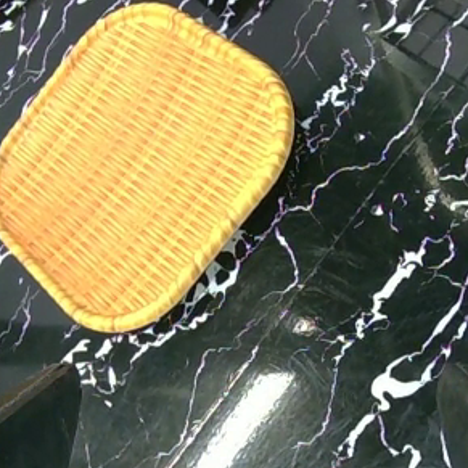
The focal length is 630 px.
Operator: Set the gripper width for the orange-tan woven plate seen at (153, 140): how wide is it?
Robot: About 19.6 centimeters
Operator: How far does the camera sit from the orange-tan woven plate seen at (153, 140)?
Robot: About 42.6 centimeters
